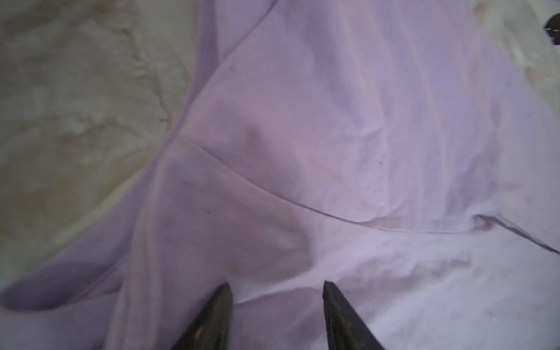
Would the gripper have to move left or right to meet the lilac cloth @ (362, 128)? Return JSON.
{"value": "right"}

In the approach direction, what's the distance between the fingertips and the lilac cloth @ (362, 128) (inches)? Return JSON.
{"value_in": 2.2}

